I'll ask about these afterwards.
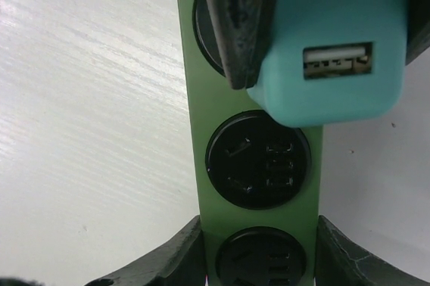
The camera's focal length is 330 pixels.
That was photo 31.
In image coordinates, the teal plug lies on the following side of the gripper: right.
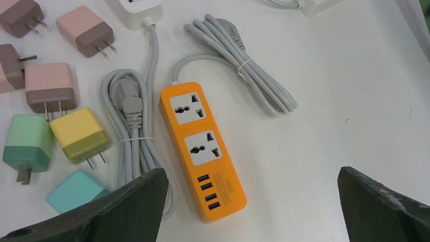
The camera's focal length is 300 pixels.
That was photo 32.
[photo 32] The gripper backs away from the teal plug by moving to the right.
